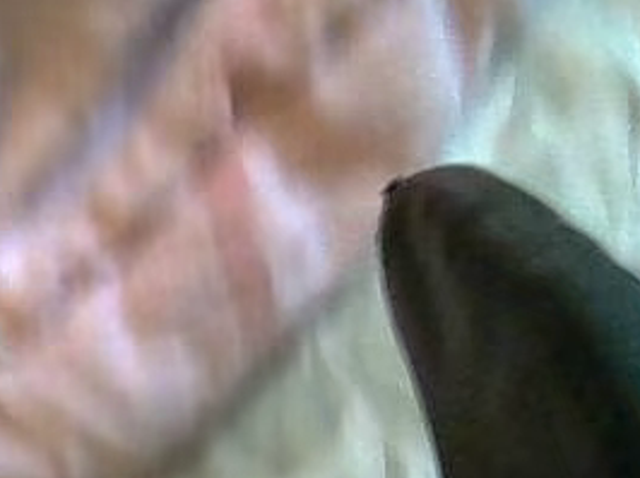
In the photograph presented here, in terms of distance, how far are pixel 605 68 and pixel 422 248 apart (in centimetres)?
18.0

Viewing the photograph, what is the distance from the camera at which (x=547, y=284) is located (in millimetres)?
74

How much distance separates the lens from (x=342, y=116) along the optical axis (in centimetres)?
20.4

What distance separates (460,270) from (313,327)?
12.4cm

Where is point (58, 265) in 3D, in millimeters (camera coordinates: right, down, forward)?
(-48, 5, 175)

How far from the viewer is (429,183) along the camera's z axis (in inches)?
3.94

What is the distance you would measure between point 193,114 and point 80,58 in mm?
25

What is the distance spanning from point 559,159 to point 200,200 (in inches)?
3.92

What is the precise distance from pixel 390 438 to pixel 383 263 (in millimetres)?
109

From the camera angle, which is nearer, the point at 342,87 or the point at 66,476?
the point at 66,476

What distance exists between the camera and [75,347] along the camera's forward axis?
176 mm

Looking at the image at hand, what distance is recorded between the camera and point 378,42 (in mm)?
206

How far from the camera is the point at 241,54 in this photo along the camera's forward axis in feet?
0.624

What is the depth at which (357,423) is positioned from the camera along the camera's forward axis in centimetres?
21.3

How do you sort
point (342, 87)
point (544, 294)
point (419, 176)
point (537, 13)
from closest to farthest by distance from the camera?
point (544, 294) < point (419, 176) < point (342, 87) < point (537, 13)

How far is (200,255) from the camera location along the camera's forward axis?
0.189 metres

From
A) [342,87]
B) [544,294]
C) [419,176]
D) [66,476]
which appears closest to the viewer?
[544,294]

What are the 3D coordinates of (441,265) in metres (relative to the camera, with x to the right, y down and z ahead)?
(0.011, 0.002, 0.091)

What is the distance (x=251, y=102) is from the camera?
0.192 meters

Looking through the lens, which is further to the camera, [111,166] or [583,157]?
[583,157]

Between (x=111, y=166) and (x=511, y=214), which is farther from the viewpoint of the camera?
(x=111, y=166)

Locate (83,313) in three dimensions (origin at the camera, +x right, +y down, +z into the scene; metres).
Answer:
(-0.044, 0.014, 0.177)
